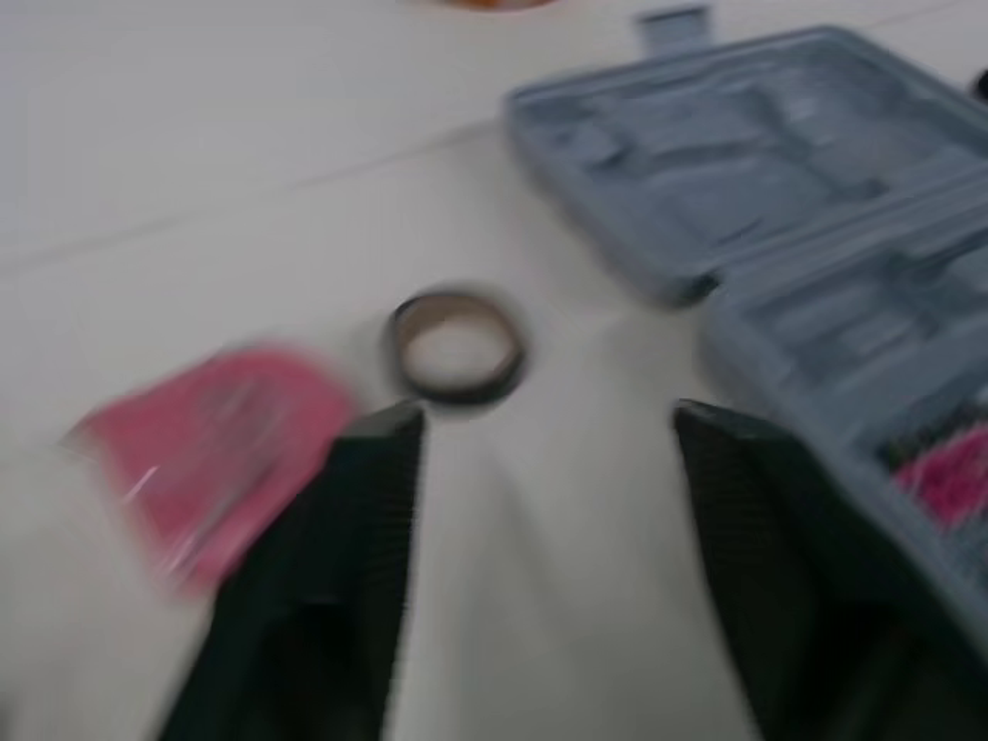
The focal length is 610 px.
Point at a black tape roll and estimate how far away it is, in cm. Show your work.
Pixel: (429, 309)
Edge pixels: (389, 348), (525, 348)
Span in the image = 525 - 389 = 136 px
Actual span ≈ 4.3 cm
Depth = focal length * actual span / span in the image = 610 * 4.3 / 136 = 19.3 cm
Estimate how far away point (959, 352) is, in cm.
19.2
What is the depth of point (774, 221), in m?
0.24
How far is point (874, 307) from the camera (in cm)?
20.0
